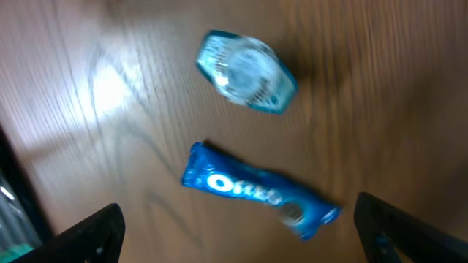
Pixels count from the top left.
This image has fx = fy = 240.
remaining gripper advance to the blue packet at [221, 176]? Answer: 155 millimetres
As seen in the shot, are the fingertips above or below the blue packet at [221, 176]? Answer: below
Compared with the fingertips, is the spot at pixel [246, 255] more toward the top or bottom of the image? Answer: bottom
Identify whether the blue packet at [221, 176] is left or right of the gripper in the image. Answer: left
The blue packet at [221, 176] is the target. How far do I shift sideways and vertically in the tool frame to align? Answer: 12 millimetres to the left and 90 millimetres down
